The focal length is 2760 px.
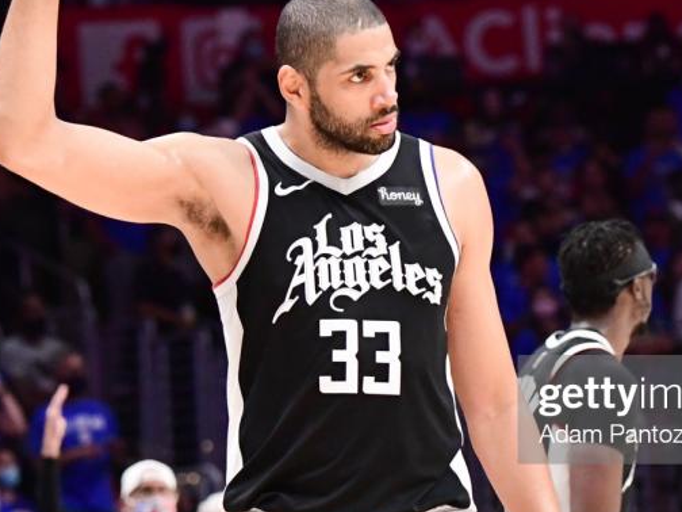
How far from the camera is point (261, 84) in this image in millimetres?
19722

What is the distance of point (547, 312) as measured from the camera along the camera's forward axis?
1672 centimetres

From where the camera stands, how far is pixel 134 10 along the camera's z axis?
20.9 m

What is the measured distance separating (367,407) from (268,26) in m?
15.4

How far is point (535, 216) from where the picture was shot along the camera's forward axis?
1865 cm

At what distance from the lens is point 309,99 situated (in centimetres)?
577

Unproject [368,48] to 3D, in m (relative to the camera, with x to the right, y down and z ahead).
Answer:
(0.06, -0.43, 5.71)

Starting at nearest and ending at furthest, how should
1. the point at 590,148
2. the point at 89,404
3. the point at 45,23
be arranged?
1. the point at 45,23
2. the point at 89,404
3. the point at 590,148

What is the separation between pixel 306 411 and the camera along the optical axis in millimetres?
5704

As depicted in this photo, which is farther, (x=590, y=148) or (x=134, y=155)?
(x=590, y=148)

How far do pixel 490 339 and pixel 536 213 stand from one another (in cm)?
1282

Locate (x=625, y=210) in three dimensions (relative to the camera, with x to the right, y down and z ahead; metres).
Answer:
(1.99, -0.32, 19.23)

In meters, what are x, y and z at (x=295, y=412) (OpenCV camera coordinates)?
(-0.09, 0.32, 5.70)

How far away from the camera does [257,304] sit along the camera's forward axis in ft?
18.8

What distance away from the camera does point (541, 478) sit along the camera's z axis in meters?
5.85

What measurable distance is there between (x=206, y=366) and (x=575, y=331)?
911 centimetres

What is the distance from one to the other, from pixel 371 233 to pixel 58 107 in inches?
558

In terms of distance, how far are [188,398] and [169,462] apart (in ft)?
1.66

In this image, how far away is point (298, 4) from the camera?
5.78m

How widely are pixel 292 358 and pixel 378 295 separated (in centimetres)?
22

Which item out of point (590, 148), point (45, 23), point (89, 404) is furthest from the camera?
point (590, 148)

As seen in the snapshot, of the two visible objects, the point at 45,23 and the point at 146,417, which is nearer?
the point at 45,23

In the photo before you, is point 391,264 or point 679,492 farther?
point 679,492
